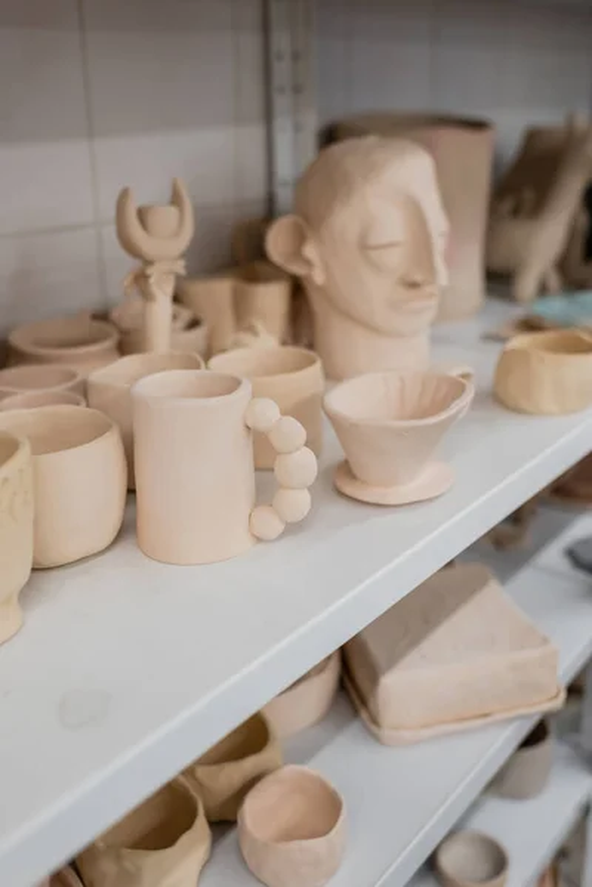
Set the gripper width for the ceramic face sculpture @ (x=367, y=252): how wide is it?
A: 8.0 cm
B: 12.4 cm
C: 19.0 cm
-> B
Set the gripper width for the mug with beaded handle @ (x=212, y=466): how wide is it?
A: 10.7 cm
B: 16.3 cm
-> A
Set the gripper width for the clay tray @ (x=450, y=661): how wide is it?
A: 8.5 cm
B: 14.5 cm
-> B
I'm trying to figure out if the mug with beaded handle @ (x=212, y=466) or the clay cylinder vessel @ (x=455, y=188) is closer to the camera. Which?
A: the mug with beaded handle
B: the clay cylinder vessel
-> A
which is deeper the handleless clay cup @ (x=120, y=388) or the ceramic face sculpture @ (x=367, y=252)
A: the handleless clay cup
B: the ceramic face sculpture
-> B
